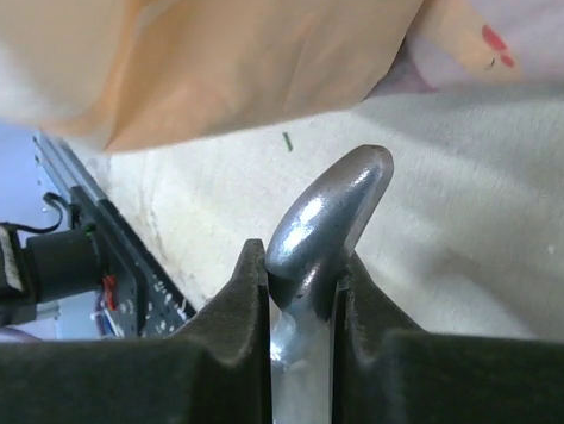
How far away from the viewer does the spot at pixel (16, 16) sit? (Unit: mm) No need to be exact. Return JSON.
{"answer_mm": 62}
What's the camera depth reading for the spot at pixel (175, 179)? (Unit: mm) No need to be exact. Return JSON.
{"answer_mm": 318}
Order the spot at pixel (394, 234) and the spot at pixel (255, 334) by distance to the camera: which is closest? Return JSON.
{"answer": "spot at pixel (255, 334)"}
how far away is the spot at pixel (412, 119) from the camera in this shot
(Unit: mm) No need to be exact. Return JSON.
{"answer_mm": 151}
